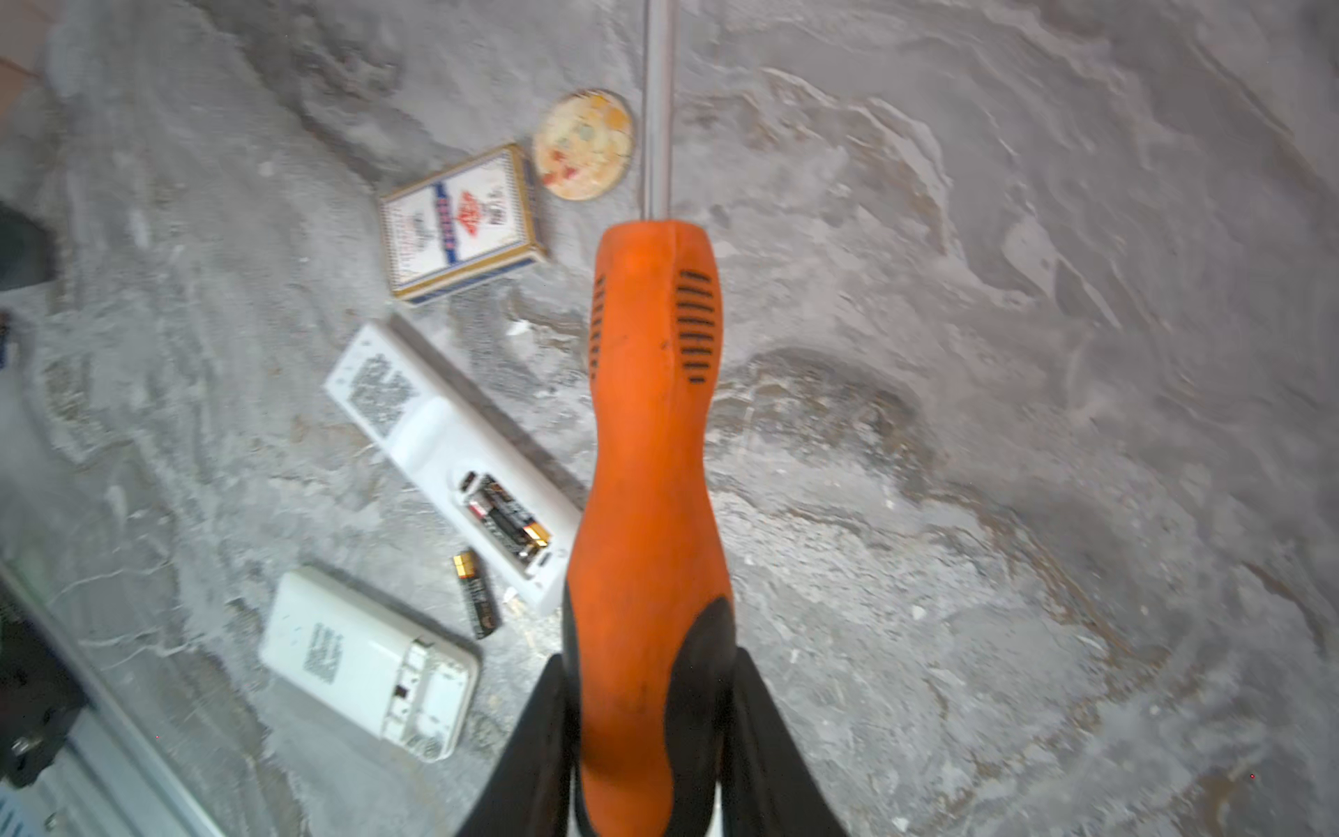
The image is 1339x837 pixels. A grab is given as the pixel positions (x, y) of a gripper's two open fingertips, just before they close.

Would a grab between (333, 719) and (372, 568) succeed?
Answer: Yes

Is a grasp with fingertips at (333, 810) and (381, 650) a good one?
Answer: No

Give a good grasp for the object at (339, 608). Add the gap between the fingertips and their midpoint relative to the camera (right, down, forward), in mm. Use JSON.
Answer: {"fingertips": [[360, 742], [411, 585]], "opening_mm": 87, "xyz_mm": [-141, 132, 261]}

